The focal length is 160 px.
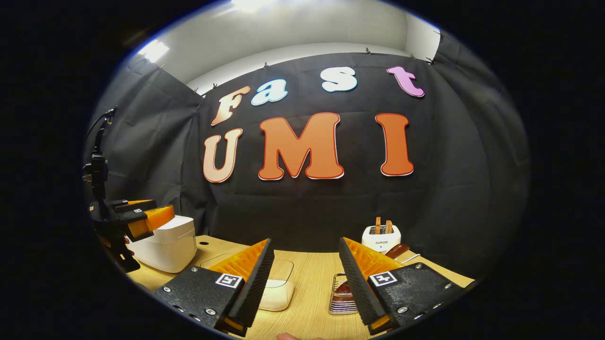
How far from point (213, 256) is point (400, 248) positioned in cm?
67.6

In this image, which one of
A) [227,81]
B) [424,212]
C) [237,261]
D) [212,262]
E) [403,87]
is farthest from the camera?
[227,81]

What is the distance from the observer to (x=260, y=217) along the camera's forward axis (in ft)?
2.156

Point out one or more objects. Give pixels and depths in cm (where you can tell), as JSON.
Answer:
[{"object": "holder", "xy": [342, 297]}, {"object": "glasses case", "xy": [279, 286]}, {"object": "cooker", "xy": [165, 245]}, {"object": "toaster", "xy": [380, 238], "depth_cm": 36.2}]

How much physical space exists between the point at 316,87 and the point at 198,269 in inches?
35.17

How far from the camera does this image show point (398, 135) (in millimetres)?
581

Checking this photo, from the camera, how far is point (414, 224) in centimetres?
54.1

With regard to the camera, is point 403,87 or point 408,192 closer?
point 408,192

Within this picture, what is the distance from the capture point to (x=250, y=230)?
66.2 centimetres

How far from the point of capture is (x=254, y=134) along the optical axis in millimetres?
691

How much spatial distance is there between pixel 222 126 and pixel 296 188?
605 mm

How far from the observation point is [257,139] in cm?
68.3

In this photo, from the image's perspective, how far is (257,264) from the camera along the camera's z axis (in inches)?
3.73

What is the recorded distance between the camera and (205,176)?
0.728 metres

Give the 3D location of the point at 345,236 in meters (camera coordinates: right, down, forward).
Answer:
(0.174, 0.305, 0.589)

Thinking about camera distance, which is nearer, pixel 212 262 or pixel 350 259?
pixel 350 259

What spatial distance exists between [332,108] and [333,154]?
0.875 feet

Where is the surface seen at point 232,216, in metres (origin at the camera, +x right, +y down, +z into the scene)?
(-0.369, 0.248, 0.682)
